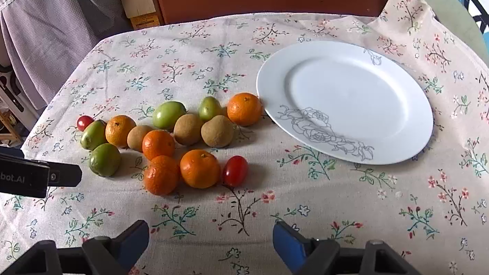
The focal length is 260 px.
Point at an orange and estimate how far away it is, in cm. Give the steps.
Position in the image: (199, 167)
Endpoints: (180, 169), (220, 169)
Size in the image = 220 - 180 = 40 px
Real size ≈ 3.1 cm
Depth = focal length · real size / size in the image = 260 · 3.1 / 40 = 20.1 cm
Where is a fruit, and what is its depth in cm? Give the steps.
Position in the image: (161, 177)
Endpoints: (160, 195), (162, 155)
Size in the image = √((162 - 160)² + (195 - 155)²) = 40 px
Real size ≈ 3.2 cm
Depth = focal length · real size / size in the image = 260 · 3.2 / 40 = 20.8 cm
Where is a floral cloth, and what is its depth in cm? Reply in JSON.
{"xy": [425, 204], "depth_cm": 16.0}
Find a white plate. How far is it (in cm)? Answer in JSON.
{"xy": [339, 97], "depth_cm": 24.5}
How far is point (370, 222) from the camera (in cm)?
16.5
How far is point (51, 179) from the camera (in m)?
0.164
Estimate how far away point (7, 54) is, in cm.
57.0
